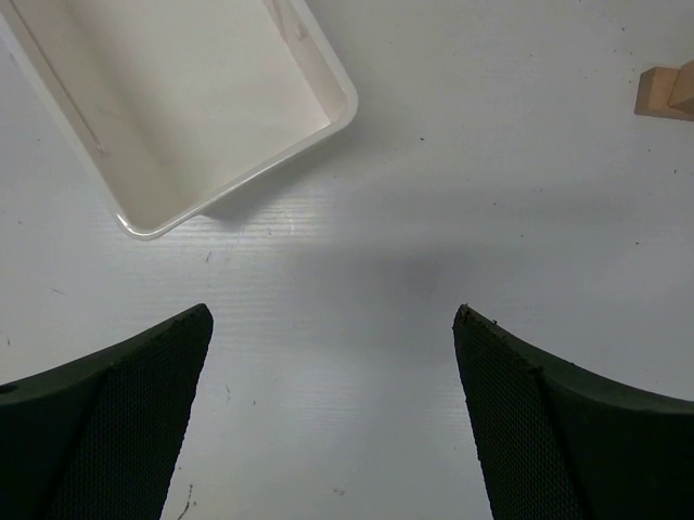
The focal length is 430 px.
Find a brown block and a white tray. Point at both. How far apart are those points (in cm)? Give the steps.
Brown block: pixel (656, 83), depth ≈ 29.9 cm
White tray: pixel (179, 100), depth ≈ 30.4 cm
Difference in the image plane ≈ 34.0 cm
Depth difference = 30.4 - 29.9 = 0.5 cm
Distance = √(difference in the image plane² + depth difference²) = √(34.0² + 0.5²) = 34.0 cm
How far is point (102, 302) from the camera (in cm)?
32.0
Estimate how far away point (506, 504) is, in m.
0.098
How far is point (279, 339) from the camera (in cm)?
32.6
